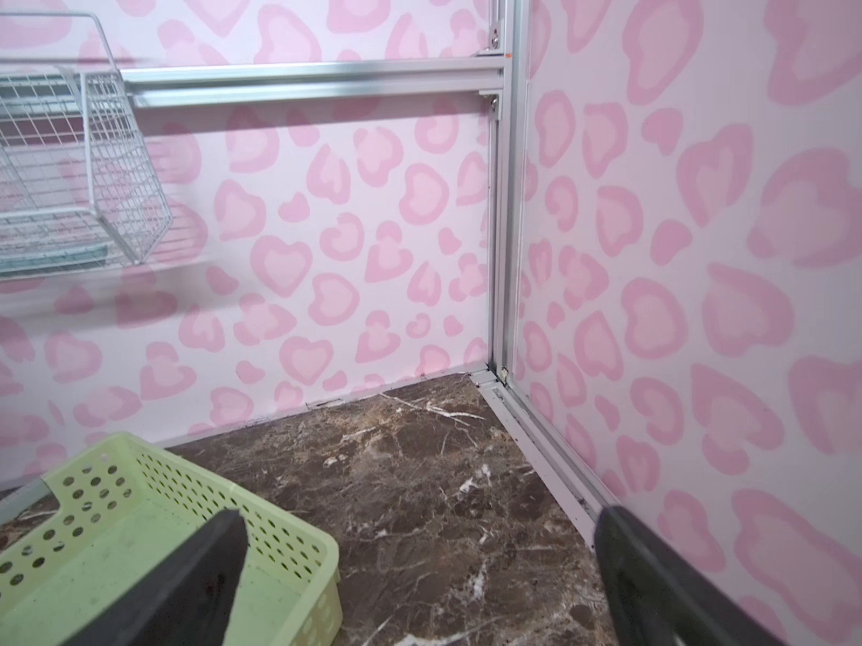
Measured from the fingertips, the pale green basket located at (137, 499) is 0.437 m away.
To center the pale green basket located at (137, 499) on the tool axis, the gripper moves 0.301 m to the left and 0.242 m down.
